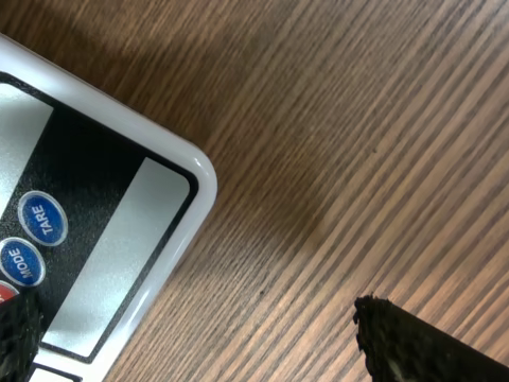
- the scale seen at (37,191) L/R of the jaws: Left.
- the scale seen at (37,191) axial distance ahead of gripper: 0.5 cm.
